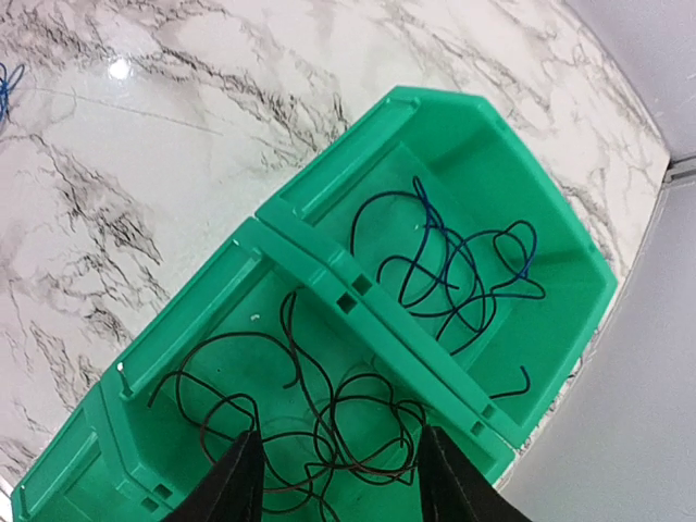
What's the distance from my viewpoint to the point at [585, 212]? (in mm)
283 millimeters
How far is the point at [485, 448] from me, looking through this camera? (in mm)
155 millimeters
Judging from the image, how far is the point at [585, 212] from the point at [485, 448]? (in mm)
237 millimeters
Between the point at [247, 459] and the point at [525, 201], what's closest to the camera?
The point at [247, 459]
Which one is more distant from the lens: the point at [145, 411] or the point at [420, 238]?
The point at [420, 238]
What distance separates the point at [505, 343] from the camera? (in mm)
223 millimeters
